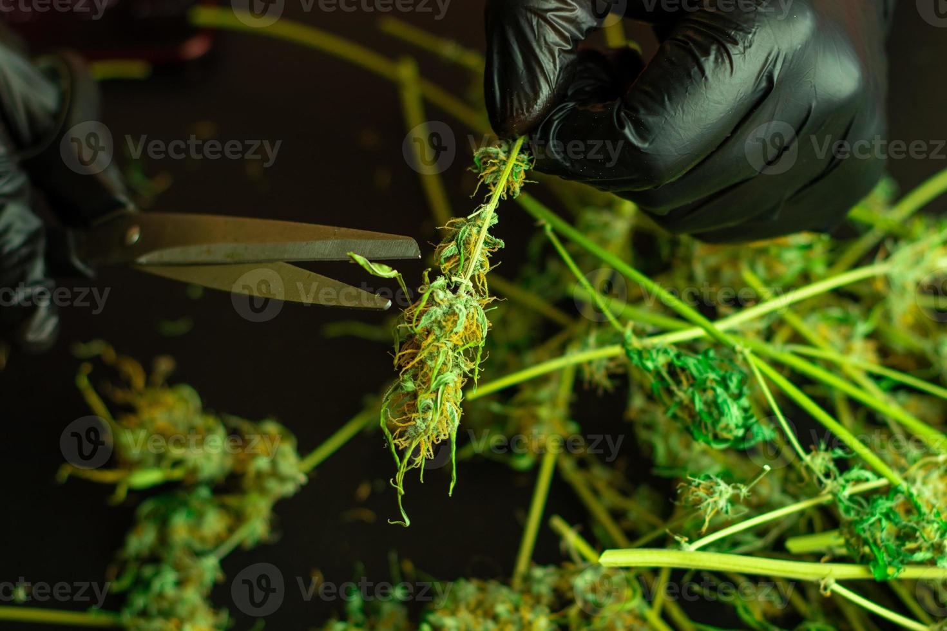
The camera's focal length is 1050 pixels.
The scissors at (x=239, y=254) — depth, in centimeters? 28.2cm.
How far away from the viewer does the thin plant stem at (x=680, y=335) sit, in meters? 0.294m.
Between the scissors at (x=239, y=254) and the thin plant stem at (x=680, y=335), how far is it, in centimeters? 12.4cm.
